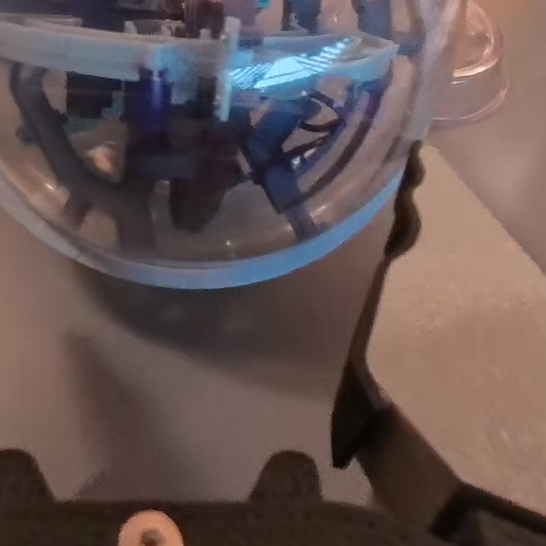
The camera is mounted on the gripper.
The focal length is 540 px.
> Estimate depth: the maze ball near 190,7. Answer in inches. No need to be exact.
Around 4 in
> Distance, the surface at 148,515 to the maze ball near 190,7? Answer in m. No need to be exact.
Around 0.09 m
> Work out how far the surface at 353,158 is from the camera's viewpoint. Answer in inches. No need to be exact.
Around 6 in
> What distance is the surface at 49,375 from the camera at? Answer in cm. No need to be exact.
Around 19 cm
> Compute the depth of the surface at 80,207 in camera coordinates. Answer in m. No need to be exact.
Around 0.13 m
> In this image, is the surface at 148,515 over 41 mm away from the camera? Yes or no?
Yes
